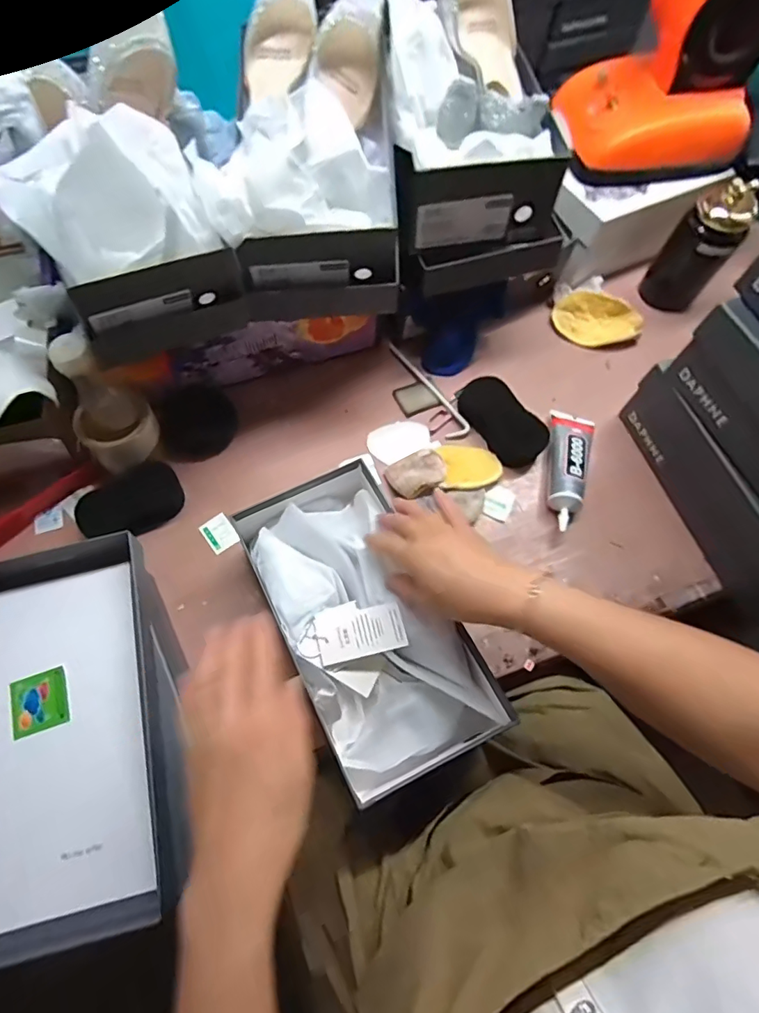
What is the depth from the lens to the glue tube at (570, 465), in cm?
61.0
